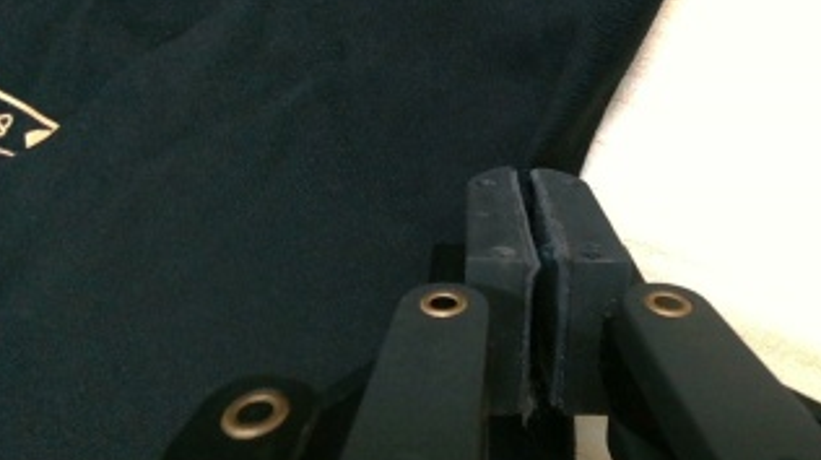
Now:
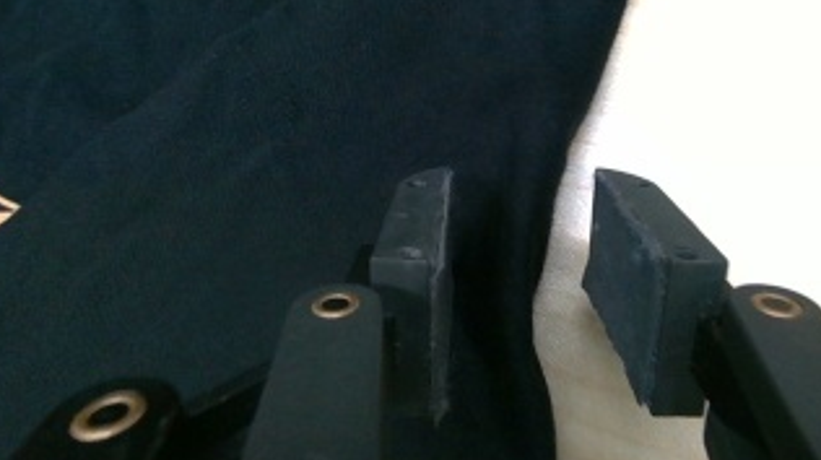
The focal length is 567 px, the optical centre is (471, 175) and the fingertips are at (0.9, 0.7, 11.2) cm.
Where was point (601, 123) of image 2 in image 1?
[635, 83]
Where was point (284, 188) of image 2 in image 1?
[324, 125]
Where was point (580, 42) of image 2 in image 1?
out of view
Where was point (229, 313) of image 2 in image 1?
[257, 246]
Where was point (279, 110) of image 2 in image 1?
[323, 48]
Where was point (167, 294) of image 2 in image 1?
[196, 223]
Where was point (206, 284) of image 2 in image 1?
[241, 213]
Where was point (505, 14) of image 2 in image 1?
out of view
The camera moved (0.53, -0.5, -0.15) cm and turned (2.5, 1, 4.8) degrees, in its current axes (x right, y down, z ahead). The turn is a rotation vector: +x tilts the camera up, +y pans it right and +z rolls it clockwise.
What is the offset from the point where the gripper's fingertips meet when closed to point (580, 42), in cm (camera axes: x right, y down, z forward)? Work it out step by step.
Same point in image 1: out of view, so can't triangulate
Estimated depth ~ 13.6 cm
Right of the camera = (x - centre x) * depth / focal length = (580 - 471) * 13.6 / 567 = 2.6 cm
Down from the camera = (y - centre y) * depth / focal length = (42 - 175) * 13.6 / 567 = -3.2 cm
From the fingertips = (right, down, depth) - fingertips = (2.6, -3.2, 13.6) - (0.9, 0.7, 11.2) = (1.7, -3.9, 2.4) cm
Between the fingers? no
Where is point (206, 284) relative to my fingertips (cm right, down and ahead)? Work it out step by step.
Same point in image 1: (241, 213)
Lens distortion: small
Corrected for the turn = (241, 213) rotated by (-2.5, -1, -4.8) degrees = (233, 258)
Parallax in x = 233 - 206 = 27 px
Pixels from centre = 233 - 471 = -238 px
Depth = (focal length * move right - pixels from centre * move ahead) / parallax = (567 * 0.53 - (-238) * (-0.15)) / 27 = (300.51 - 35.7) / 27 = 264.81 / 27 = 9.8 cm
Right of the camera = (x - centre x) * depth / focal length = (206 - 471) * 9.8 / 567 = -4.6 cm
Down from the camera = (y - centre y) * depth / focal length = (284 - 175) * 9.8 / 567 = 1.9 cm
From the fingertips = (right, down, depth) - fingertips = (-4.6, 1.9, 9.8) - (0.9, 0.7, 11.2) = (-5.5, 1.2, -1.4) cm
Between the fingers? no
